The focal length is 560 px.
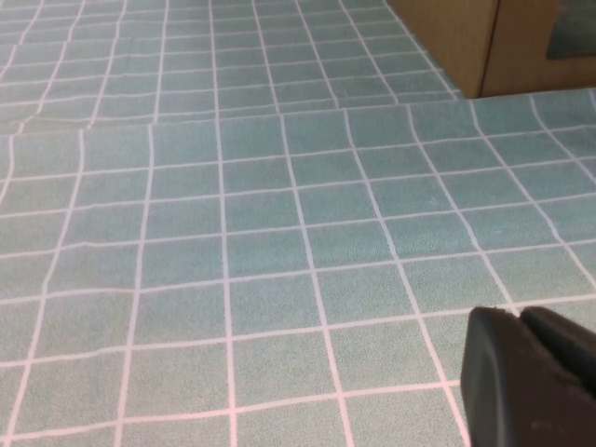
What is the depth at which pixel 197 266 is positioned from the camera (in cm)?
30.7

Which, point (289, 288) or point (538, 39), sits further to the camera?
point (538, 39)

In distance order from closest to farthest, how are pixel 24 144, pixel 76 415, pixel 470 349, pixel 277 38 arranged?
pixel 470 349 → pixel 76 415 → pixel 24 144 → pixel 277 38

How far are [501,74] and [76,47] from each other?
0.37m

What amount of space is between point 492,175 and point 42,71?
38.1 centimetres

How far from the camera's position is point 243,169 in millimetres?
373

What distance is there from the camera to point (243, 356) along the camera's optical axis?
263mm

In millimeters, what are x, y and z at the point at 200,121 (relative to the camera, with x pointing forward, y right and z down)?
(420, -73, -80)

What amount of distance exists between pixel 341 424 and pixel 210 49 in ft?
1.27

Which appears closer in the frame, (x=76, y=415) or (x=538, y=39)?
(x=76, y=415)

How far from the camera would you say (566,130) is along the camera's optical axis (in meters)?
0.40

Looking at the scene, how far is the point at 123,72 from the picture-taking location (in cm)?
48.8

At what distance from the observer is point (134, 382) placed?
9.99 inches

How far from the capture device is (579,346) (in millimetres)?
96

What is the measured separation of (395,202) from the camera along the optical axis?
1.129 ft

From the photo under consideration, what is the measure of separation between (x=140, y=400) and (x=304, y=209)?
0.480 ft

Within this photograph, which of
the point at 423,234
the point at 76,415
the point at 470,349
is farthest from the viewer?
the point at 423,234

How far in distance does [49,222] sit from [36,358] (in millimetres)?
101

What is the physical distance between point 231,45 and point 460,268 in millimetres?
329

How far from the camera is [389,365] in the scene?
0.26m

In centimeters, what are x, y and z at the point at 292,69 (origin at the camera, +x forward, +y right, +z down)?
(48.4, -0.6, -13.6)

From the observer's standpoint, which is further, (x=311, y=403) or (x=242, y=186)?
(x=242, y=186)

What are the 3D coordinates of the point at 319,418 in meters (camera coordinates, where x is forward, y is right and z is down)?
(0.238, 0.008, 0.079)
